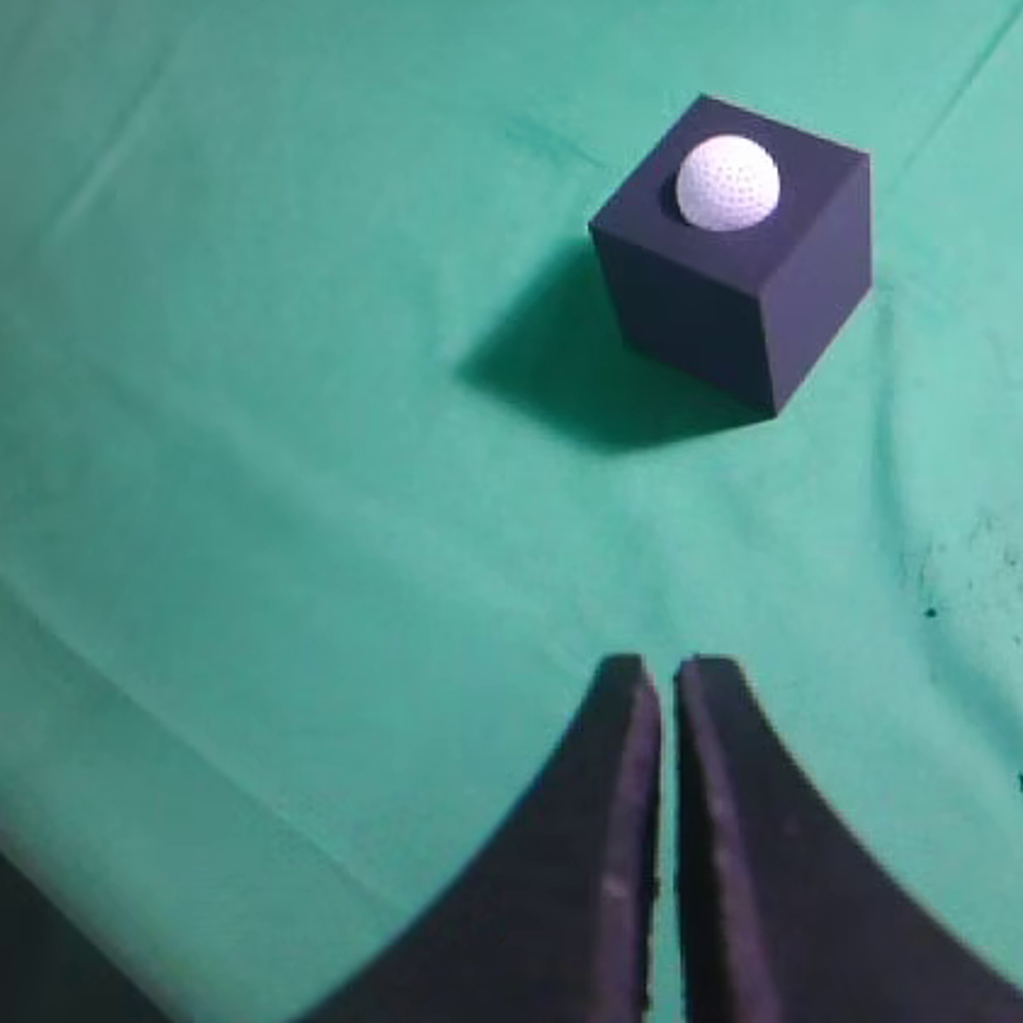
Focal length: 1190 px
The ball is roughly 1.5 inches across.
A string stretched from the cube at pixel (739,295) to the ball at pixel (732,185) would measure 1.7 inches.
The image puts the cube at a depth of 17.3 inches.
